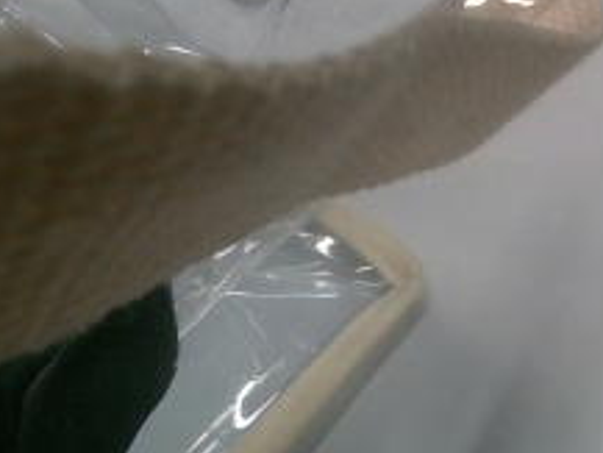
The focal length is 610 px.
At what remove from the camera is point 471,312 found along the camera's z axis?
177 millimetres

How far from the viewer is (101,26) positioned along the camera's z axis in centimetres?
27.3

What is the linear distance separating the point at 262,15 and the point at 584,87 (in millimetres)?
152

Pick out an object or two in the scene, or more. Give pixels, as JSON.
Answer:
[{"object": "beige strap", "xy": [148, 170]}]

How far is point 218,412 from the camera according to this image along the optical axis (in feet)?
0.503

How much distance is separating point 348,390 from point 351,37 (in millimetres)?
175

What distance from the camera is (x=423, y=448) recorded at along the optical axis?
150 mm

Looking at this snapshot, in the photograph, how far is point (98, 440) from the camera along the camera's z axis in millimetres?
75

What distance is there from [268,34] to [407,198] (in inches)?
4.46

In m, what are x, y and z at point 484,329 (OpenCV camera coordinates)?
(0.054, 0.030, 0.173)

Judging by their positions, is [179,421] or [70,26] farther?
[70,26]

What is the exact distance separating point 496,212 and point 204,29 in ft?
0.510

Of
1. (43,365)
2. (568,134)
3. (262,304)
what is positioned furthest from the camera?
(568,134)

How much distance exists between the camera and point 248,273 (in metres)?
0.181

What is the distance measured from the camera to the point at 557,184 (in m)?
0.213

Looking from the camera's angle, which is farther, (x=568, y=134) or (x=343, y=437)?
(x=568, y=134)

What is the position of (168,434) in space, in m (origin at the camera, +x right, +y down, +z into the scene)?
(-0.031, 0.049, 0.150)

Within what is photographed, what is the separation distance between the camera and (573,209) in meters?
0.205
